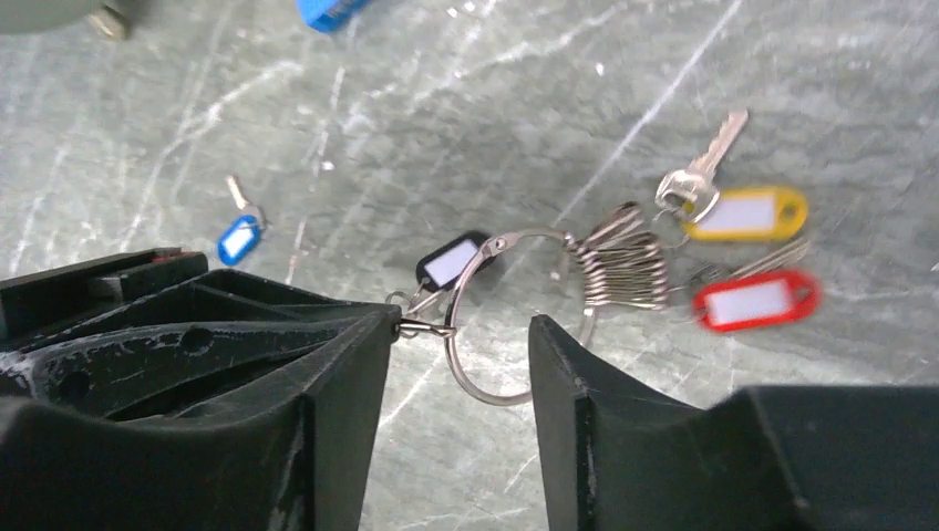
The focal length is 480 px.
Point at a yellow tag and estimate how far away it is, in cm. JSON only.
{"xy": [761, 212], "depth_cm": 20.7}
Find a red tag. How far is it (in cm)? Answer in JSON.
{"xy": [767, 299], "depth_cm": 20.7}
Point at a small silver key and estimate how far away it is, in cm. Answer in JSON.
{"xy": [685, 185], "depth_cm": 22.0}
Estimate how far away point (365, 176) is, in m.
0.30
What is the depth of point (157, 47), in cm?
38.4
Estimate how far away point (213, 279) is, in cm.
19.3
